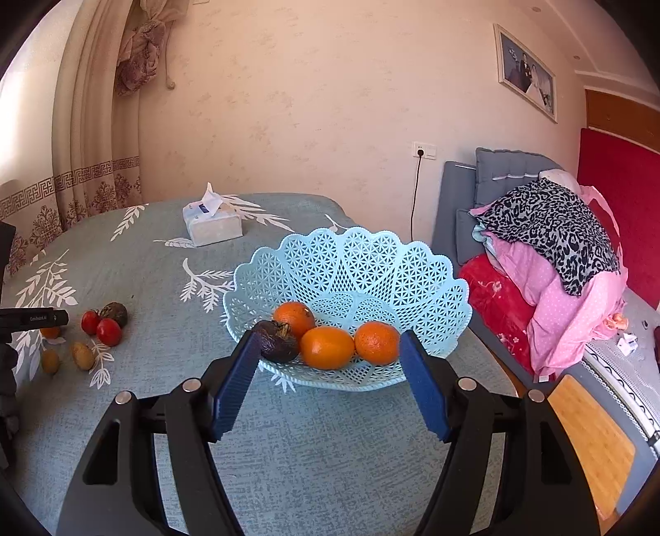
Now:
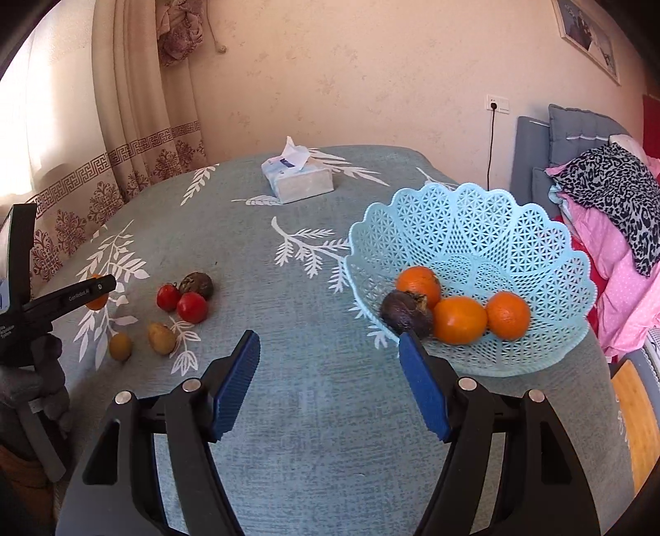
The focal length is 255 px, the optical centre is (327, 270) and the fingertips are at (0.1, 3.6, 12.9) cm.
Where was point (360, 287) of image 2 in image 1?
[237, 318]
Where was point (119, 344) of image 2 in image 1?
[49, 360]
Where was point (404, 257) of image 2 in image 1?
[288, 295]
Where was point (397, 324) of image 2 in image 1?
[258, 347]
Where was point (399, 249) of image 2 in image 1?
[285, 288]
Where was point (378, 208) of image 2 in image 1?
[266, 252]
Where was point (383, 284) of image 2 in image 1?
[263, 317]
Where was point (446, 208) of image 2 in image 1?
[333, 250]
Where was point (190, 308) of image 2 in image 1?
[107, 332]
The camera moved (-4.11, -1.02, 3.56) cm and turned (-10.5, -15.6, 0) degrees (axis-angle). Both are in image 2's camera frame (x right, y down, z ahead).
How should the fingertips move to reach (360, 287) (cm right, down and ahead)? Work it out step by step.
Match in image 1: (237, 318)
Lens distortion: too large to triangulate
Depth by eye: about 17.4 cm
Right of the camera = (x - centre x) * depth / focal length = (360 - 327) * 17.4 / 255 = 2.3 cm
Down from the camera = (y - centre y) * depth / focal length = (287 - 270) * 17.4 / 255 = 1.2 cm
Offset = (right, down, depth) - fingertips = (2.3, 1.2, 17.4) - (0.1, 3.6, 12.9) = (2.2, -2.4, 4.5) cm
Is that point where the fingertips would close? no
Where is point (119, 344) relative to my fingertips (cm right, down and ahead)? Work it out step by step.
Match in image 1: (49, 360)
Lens distortion: too large to triangulate
Depth by eye: about 17.0 cm
Right of the camera: about -19.4 cm
Down from the camera: about 7.0 cm
Offset = (right, down, depth) - fingertips = (-19.4, 7.0, 17.0) - (0.1, 3.6, 12.9) = (-19.5, 3.4, 4.1) cm
Is that point where the fingertips would close? no
